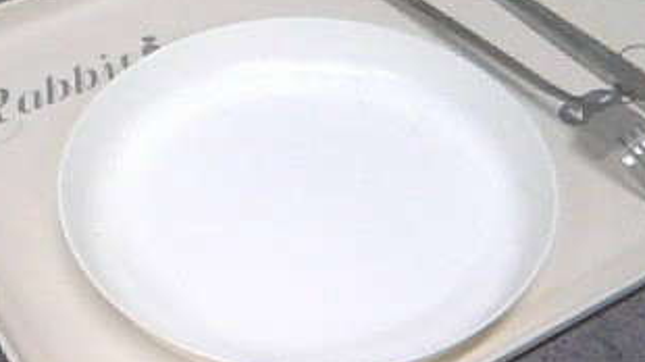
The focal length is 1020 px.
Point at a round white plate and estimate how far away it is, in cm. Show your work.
Location: (311, 202)
Opposite edges: (59, 200), (554, 200)
Span in pixels = 554 - 59 = 495 px
Real span ≈ 18.1 cm
Depth = focal length * real span / span in pixels = 1020 * 18.1 / 495 = 37.3 cm
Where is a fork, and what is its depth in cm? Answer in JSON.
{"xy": [621, 136], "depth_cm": 40.0}
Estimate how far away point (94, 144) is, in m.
0.397
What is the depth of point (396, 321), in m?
0.356
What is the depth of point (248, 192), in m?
0.394
